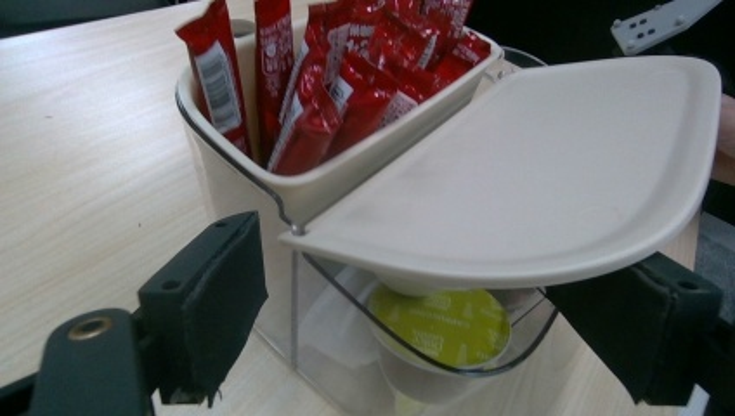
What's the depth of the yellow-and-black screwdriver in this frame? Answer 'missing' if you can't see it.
missing
Give a pixel on the yellow-green capsule, and its distance along the optical axis in cm. Answer 'missing' if you can't see it.
column 437, row 316, 14.2 cm
Which of the point at column 137, row 127 and the point at column 356, row 352 is the camera farther from?
The point at column 137, row 127.
